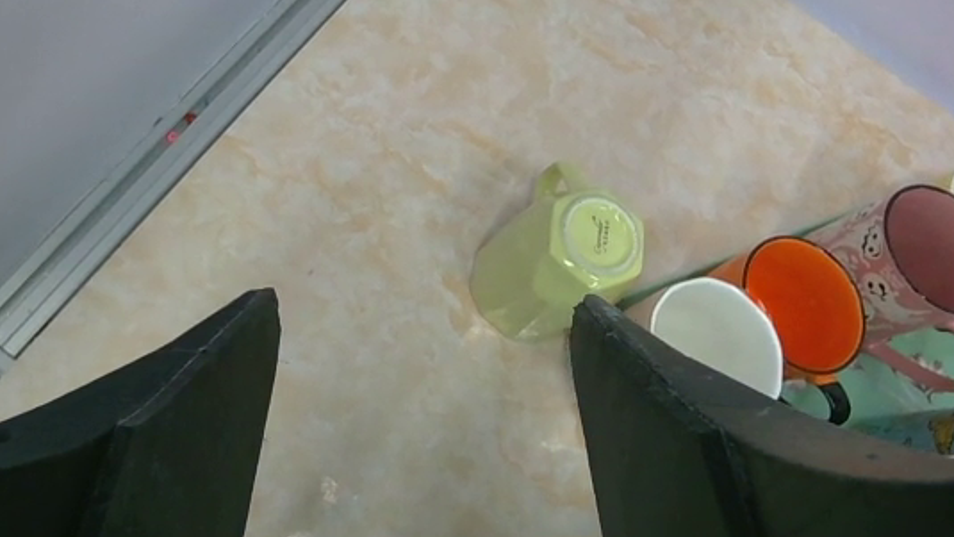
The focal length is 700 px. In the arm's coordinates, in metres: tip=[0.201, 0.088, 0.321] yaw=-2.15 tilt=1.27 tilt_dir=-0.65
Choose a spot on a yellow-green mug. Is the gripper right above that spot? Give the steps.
Yellow-green mug: pixel (571, 247)
Where the gripper would land: (306, 440)
Error right in the image ≈ 0.131 m
Error up in the image ≈ 0.097 m
Image right, in the arm's axes = (cos(yaw), sin(yaw)) = (cos(-2.15), sin(-2.15)) = (-0.547, -0.837)
Image up, in the arm's axes = (-sin(yaw), cos(yaw)) = (0.837, -0.547)
Move = error right × image right + error up × image up = 0.131 × (-0.547, -0.837) + 0.097 × (0.837, -0.547) = (0.010, -0.163) m
Target = tip + move = (0.201, 0.088) + (0.010, -0.163) = (0.211, -0.075) m
Distance to move = √(0.010² + (-0.163)²) = 0.163 m
Lined up (within 0.02 m)? 0.163 ≥ 0.02, so no
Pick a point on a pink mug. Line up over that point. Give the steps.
Pink mug: pixel (908, 248)
Where the gripper would land: (306, 440)
Error right in the image ≈ 0.354 m
Error up in the image ≈ 0.112 m
Image right, in the arm's axes = (cos(yaw), sin(yaw)) = (cos(-2.15), sin(-2.15)) = (-0.547, -0.837)
Image up, in the arm's axes = (-sin(yaw), cos(yaw)) = (0.837, -0.547)
Move = error right × image right + error up × image up = 0.354 × (-0.547, -0.837) + 0.112 × (0.837, -0.547) = (-0.100, -0.358) m
Target = tip + move = (0.201, 0.088) + (-0.100, -0.358) = (0.101, -0.270) m
Distance to move = √((-0.100)² + (-0.358)²) = 0.372 m
Lined up before moving (within 0.02 m)? 0.372 ≥ 0.02, so no
